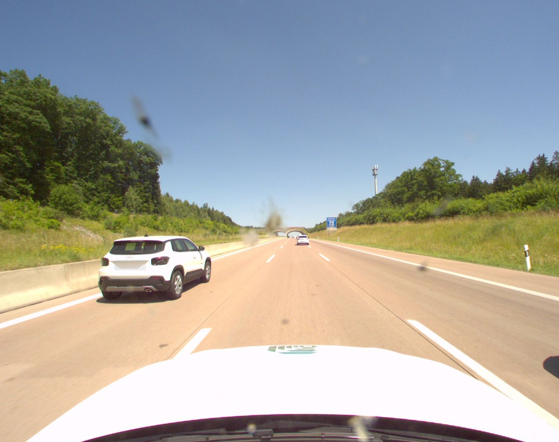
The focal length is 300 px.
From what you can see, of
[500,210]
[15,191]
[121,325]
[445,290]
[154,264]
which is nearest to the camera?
[121,325]

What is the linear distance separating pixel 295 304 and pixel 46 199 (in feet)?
248

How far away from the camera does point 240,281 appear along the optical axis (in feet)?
32.0

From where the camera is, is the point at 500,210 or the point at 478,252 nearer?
the point at 478,252

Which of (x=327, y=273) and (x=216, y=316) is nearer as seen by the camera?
(x=216, y=316)

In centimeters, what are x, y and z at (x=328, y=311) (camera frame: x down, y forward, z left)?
(175, 577, -98)

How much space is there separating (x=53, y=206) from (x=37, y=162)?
1877 cm

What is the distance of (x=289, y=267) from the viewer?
13.8 metres

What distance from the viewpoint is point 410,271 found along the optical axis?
11.4m

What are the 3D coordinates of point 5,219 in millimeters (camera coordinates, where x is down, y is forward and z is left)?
(-126, 40151, 35422)

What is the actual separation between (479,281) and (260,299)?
22.0 ft

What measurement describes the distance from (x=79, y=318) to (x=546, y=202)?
29.8 m

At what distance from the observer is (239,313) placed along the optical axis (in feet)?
18.9

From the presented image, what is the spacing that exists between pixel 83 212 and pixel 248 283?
62.3 meters

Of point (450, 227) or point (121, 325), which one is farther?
point (450, 227)

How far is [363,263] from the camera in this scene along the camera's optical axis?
48.4 ft

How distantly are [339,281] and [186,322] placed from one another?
18.3ft

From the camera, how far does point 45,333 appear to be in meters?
4.83

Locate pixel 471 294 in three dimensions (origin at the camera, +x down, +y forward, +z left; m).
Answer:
(1.75, 7.02, -4.65)

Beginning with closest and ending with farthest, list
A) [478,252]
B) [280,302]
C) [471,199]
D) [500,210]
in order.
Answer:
[280,302]
[478,252]
[500,210]
[471,199]

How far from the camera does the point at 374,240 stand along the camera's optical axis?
42474 mm

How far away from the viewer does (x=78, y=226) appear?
53.5m

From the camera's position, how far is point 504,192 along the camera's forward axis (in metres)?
29.6
